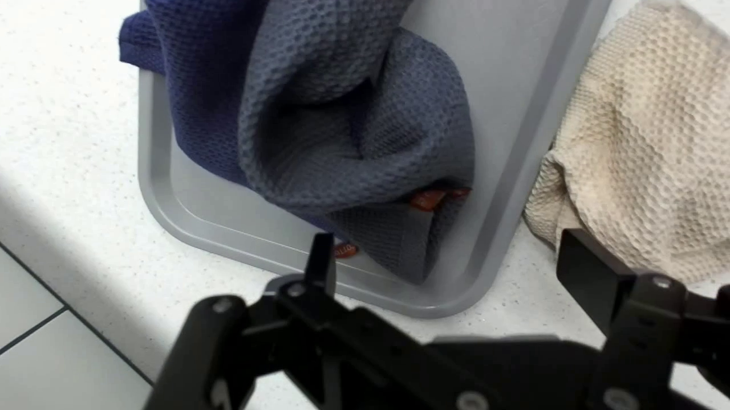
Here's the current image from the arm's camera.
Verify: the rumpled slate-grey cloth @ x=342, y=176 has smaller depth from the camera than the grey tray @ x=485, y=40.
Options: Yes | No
Yes
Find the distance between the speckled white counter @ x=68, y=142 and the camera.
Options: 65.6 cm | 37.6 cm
37.6 cm
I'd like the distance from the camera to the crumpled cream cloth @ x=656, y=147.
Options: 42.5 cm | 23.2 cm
23.2 cm
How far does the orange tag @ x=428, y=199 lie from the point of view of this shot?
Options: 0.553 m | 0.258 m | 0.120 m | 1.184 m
0.258 m
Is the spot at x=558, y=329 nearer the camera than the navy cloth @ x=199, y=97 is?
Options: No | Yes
No
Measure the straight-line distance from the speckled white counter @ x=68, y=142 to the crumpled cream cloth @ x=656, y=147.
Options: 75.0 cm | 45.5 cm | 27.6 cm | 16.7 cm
45.5 cm
